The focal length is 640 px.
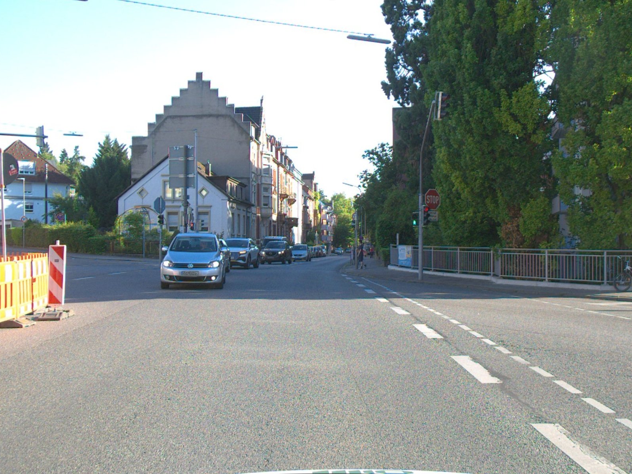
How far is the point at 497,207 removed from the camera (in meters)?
25.9

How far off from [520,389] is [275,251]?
40422 millimetres

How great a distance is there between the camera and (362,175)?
55.3 meters

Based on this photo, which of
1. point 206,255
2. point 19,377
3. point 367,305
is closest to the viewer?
point 19,377

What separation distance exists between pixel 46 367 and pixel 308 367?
2962 mm

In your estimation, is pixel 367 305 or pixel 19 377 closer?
pixel 19 377

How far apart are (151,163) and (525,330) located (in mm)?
69615

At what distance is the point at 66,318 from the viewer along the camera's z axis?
458 inches

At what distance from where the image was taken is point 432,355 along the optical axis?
818 centimetres

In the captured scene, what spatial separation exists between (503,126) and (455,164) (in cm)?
349

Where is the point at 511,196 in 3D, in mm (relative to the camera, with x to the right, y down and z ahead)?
(7627, -1524, 24715)

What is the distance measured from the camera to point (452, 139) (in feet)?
81.3

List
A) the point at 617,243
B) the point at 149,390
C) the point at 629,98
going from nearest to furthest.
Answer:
the point at 149,390 < the point at 629,98 < the point at 617,243

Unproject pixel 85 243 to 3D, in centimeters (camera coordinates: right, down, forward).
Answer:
(-1820, 47, 5078)

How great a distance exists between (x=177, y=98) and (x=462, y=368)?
7227 cm

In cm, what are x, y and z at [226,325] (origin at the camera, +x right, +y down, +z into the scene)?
(-150, 142, 1079)

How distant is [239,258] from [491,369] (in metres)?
27.0

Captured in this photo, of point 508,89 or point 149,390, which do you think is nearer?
point 149,390

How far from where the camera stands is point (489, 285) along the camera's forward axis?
23957mm

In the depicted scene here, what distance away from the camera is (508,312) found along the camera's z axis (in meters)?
13.1

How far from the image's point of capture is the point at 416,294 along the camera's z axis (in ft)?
59.6

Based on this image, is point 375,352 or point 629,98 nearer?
point 375,352

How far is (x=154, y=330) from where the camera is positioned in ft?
33.4
